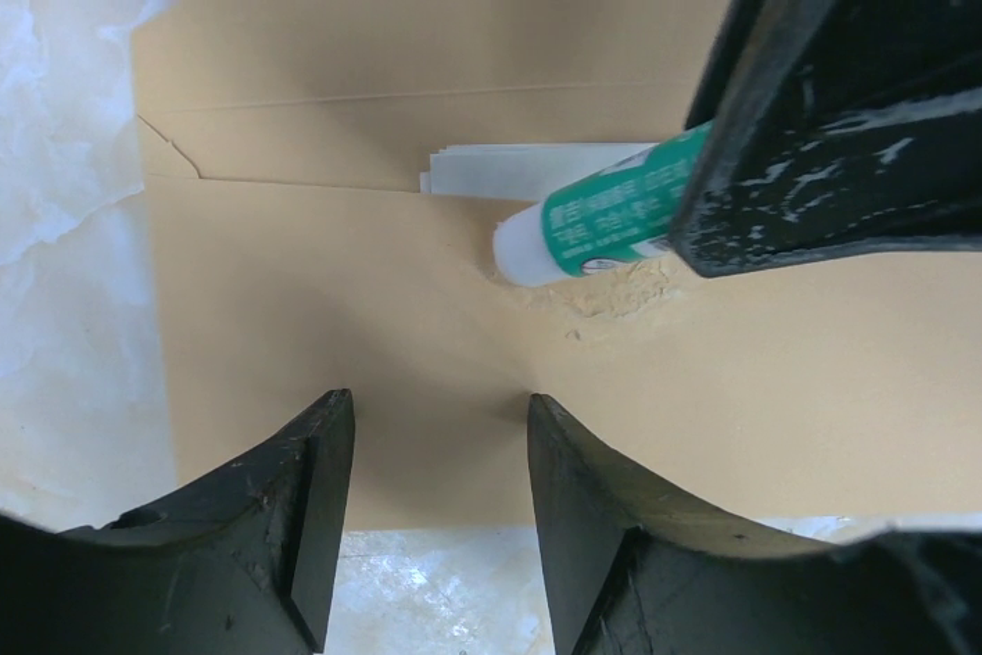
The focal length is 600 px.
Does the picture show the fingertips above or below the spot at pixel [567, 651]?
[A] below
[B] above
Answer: B
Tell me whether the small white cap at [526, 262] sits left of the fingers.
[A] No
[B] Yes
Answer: A
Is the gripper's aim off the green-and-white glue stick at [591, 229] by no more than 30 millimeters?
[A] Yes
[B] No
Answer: B
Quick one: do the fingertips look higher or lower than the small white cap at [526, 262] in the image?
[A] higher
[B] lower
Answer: B
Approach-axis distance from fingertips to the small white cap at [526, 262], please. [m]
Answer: 0.015 meters
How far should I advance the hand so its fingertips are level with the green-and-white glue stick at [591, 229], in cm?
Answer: 0.7 centimeters
